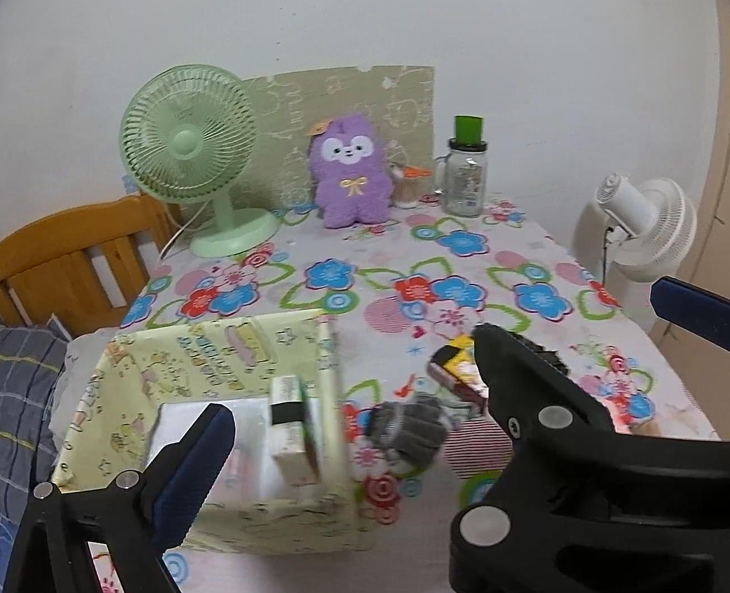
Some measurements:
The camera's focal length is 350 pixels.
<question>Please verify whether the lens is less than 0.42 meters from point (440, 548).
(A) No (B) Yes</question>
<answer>(B)</answer>
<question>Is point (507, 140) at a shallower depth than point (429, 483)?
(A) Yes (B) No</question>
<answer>(B)</answer>
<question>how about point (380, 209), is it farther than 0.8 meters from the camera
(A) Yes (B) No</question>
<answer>(B)</answer>
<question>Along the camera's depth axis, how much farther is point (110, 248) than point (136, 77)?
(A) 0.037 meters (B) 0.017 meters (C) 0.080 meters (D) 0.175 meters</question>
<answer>(D)</answer>
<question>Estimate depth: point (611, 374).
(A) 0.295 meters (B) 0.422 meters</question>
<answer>(A)</answer>
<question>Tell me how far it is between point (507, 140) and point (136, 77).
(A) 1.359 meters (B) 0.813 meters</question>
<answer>(B)</answer>
